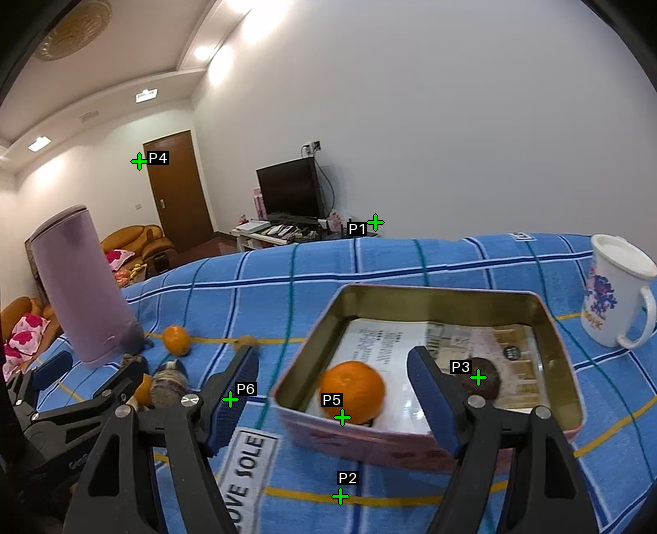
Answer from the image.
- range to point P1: 157.6 centimetres
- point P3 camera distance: 14.7 centimetres
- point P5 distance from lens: 15.0 centimetres
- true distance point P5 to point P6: 9.8 centimetres
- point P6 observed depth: 7.7 centimetres
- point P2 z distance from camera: 11.4 centimetres
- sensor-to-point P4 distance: 289.5 centimetres
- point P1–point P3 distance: 151.0 centimetres
